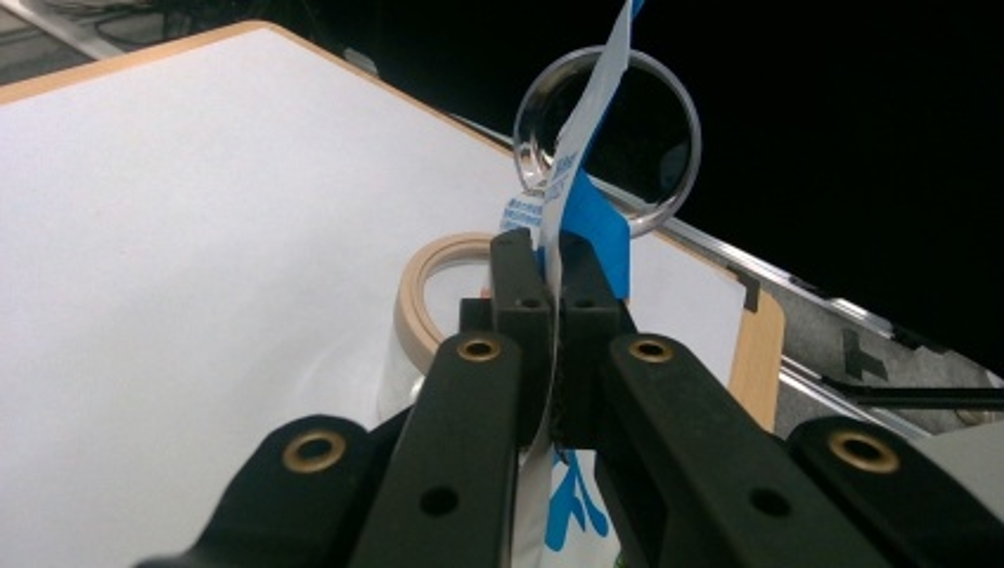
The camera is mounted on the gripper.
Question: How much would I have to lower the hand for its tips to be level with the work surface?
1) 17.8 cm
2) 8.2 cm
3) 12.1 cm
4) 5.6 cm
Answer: 1

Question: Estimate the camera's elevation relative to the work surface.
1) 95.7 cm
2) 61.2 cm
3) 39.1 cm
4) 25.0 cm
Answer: 4

